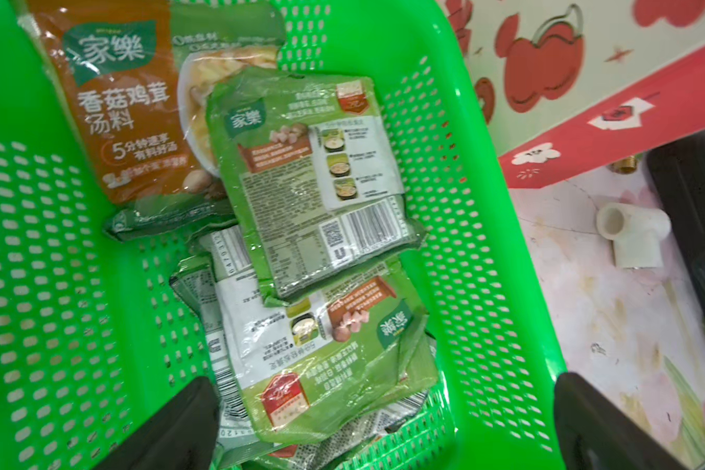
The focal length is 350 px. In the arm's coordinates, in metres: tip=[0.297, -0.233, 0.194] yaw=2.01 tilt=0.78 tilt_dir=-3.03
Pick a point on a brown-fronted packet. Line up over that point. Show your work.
Brown-fronted packet: at (108, 90)
Going straight down, the gripper lands at: (318, 337)
Error right in the image ≈ -0.125 m
Error up in the image ≈ 0.127 m
Image right, in the arm's axes = (cos(yaw), sin(yaw)) = (cos(2.01), sin(2.01)) = (-0.425, 0.905)
Image up, in the arm's axes = (-sin(yaw), cos(yaw)) = (-0.905, -0.425)
Move = error right · image right + error up · image up = -0.125 · (-0.425, 0.905) + 0.127 · (-0.905, -0.425) = (-0.062, -0.167) m
New position = tip + move = (0.297, -0.233) + (-0.062, -0.167) = (0.235, -0.400) m
Distance to move = √((-0.062)² + (-0.167)²) = 0.178 m
Lined up already (within 0.02 m)? 0.178 ≥ 0.02, so no
